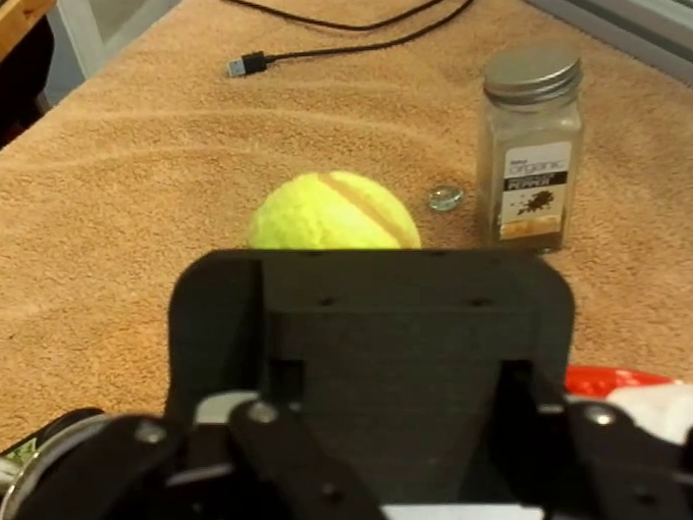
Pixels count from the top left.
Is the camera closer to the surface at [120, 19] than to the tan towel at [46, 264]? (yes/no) No
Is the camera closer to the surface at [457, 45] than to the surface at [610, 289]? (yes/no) No
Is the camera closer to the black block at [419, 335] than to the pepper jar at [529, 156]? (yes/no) Yes
